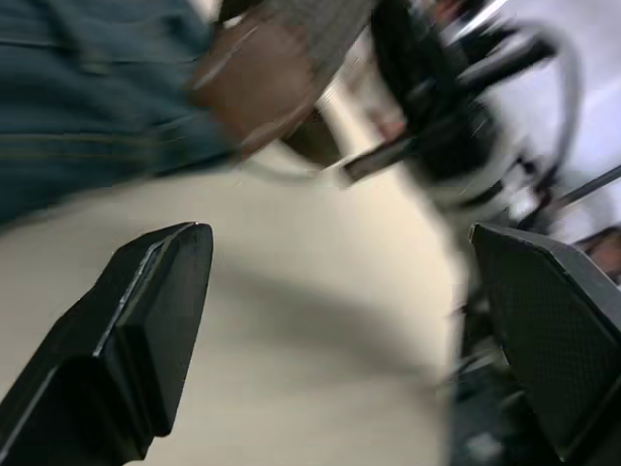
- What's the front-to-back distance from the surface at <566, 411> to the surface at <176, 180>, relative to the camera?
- Close to 18.2 centimetres.
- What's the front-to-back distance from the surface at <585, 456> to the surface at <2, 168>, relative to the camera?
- Close to 8.6 centimetres.
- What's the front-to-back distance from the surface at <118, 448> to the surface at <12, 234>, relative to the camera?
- Close to 9.4 centimetres.
